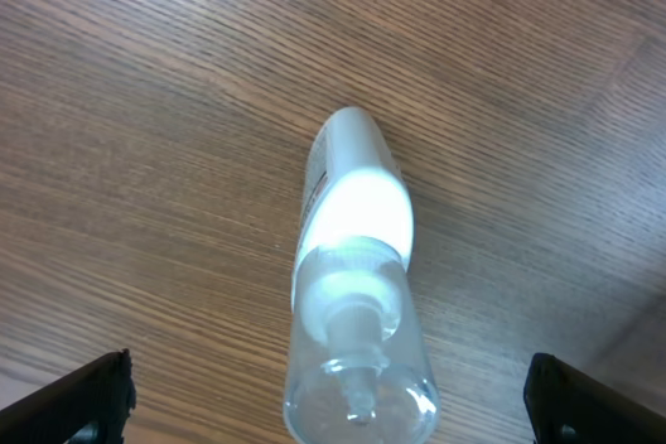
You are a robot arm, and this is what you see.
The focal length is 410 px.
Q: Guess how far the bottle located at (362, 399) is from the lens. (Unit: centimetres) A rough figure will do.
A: The camera is 8 centimeters from the bottle located at (362, 399).
